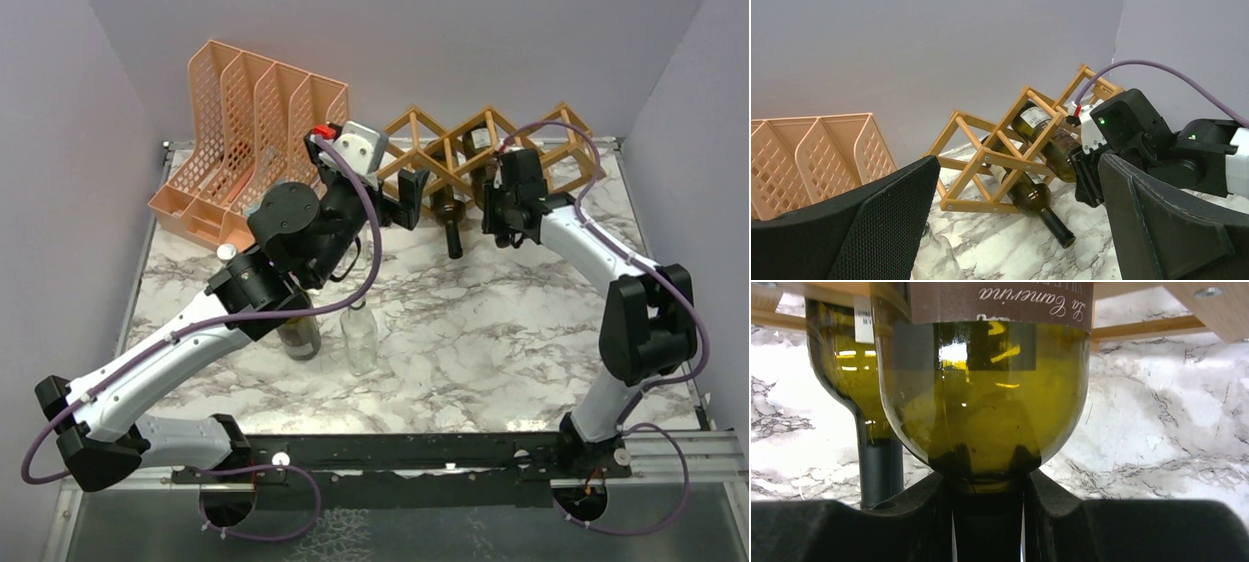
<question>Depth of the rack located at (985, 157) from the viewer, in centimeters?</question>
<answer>about 44.9 cm</answer>
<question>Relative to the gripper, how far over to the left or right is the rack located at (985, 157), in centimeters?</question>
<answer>left by 6.4 cm</answer>
